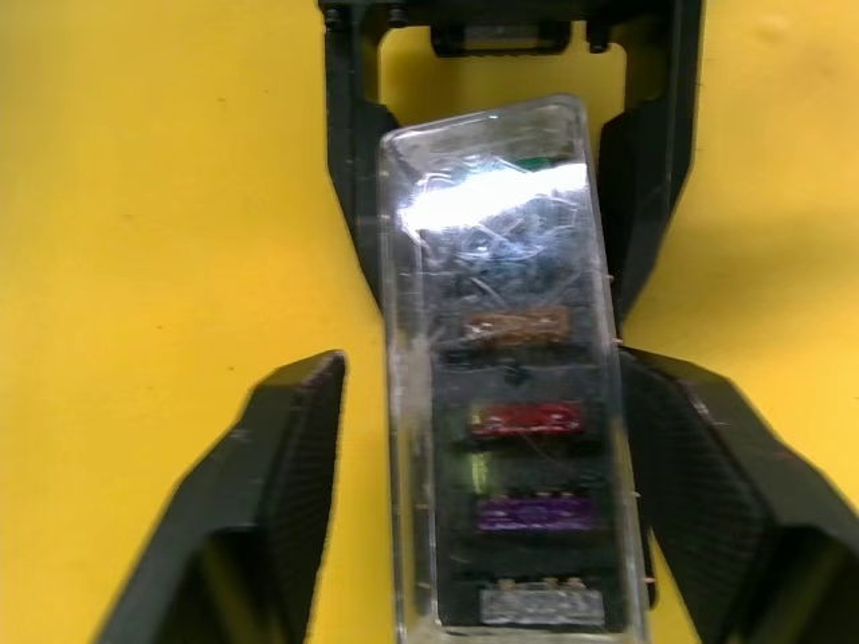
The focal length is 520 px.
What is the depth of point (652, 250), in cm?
10.9
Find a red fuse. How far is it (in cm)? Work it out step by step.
Location: (546, 419)
Edge pixels: (472, 423), (581, 417)
Span in pixels = sqrt((581 - 472)**2 + (423 - 417)**2) = 109 px
Real span ~ 1.9 cm
Distance = focal length * real span / span in pixels = 520 * 1.9 / 109 = 9.1 cm
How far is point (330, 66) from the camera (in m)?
0.119
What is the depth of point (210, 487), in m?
0.063
